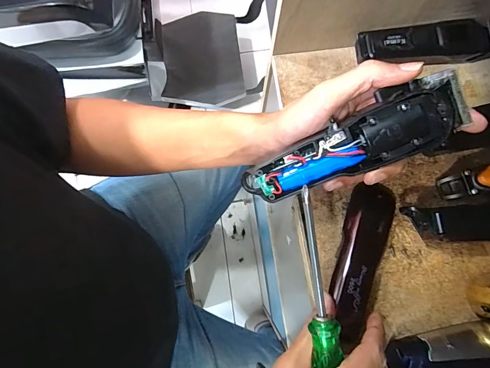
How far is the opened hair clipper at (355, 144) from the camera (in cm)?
26.7
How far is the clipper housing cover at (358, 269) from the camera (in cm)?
30.6
